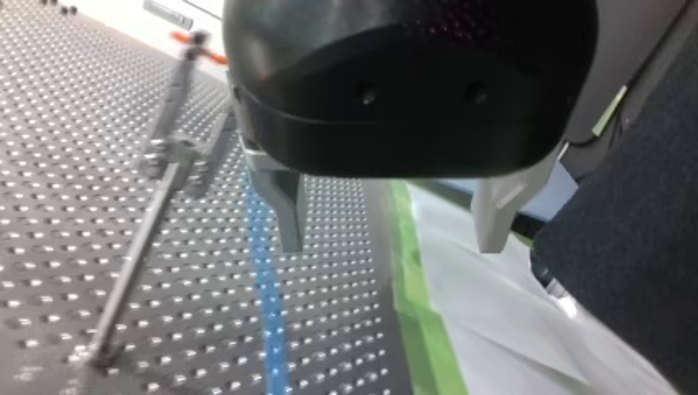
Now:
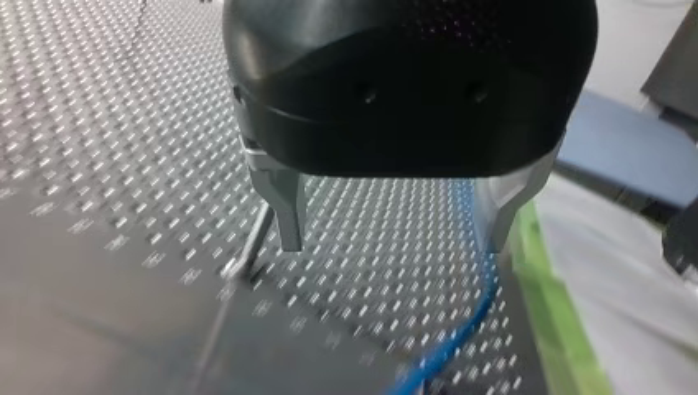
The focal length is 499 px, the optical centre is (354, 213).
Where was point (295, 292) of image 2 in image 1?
[156, 375]
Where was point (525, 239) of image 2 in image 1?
[407, 272]
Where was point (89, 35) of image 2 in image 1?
out of view
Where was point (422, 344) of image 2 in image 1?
out of view
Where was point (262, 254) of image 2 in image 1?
[120, 330]
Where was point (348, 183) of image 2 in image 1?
[226, 228]
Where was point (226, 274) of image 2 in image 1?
[75, 360]
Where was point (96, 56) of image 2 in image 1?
out of view
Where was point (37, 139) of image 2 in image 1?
out of view
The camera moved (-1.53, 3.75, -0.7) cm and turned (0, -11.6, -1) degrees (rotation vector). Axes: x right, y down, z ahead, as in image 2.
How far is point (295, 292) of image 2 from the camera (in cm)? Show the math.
In image 1: (156, 375)
Lens distortion: small
Without the rotation = (156, 375) rotated by (0, 11.6, 1) degrees = (263, 363)
Shift in y = 363 - 292 = 71 px
Pixels from centre = 363 - 213 = 150 px
Depth = (focal length * move down - pixels from centre * move ahead) / shift = (499 * 3.75 - 150 * (-0.7)) / 71 = (1871.25 - (-105)) / 71 = 1976.25 / 71 = 27.8 cm
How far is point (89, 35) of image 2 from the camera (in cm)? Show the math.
In image 1: out of view, so can't triangulate
Depth by eye ≈ 47.5 cm
